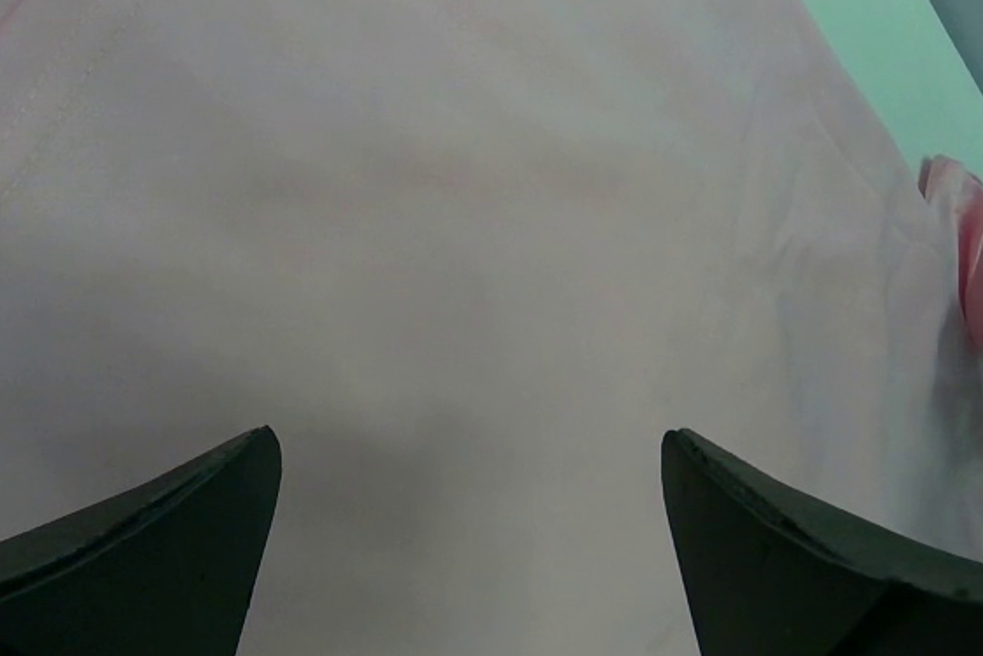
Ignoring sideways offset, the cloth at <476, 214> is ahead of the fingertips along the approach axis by 9.7 cm.
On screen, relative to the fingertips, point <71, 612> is lower.
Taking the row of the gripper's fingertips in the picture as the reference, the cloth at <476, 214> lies above it.
